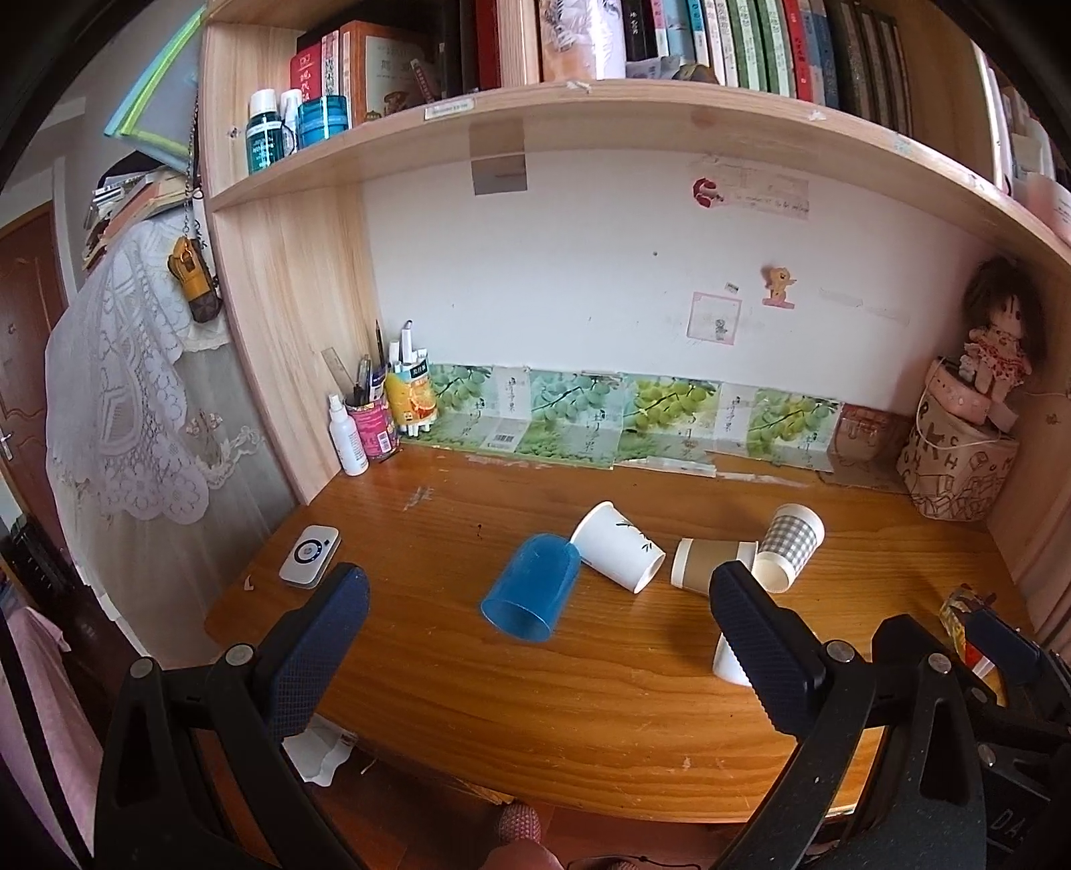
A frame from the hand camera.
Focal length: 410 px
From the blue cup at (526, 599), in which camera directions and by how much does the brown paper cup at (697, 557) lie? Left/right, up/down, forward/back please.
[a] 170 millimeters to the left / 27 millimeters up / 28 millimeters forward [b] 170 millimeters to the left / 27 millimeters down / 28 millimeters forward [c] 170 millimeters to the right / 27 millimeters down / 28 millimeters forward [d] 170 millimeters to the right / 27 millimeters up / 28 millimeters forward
[d] 170 millimeters to the right / 27 millimeters up / 28 millimeters forward
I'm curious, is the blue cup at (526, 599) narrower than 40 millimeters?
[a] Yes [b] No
[b] No
